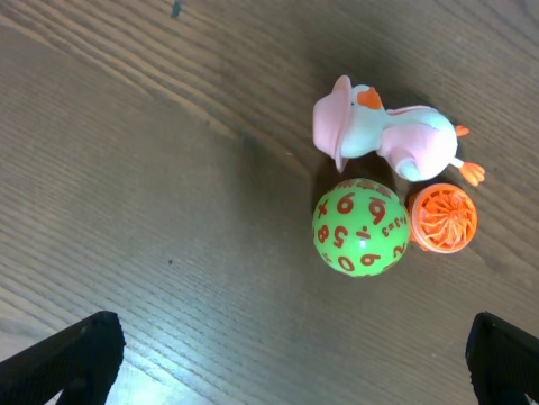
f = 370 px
<question>Would tapping the duck from the left move it closer to the middle of the image?</question>
<answer>no</answer>
<question>Measuring in pixels up from the bottom edge of the photo, is the duck at a lesser height than the green ball?</question>
<answer>no</answer>
<question>Suppose someone pokes the green ball so it slides right in the picture; does it go toward the centre or away from the centre of the frame?</question>
<answer>away from the centre</answer>
<question>If this image were a map with north pointing up, which of the duck or the green ball would lie further north?</question>
<answer>the duck</answer>
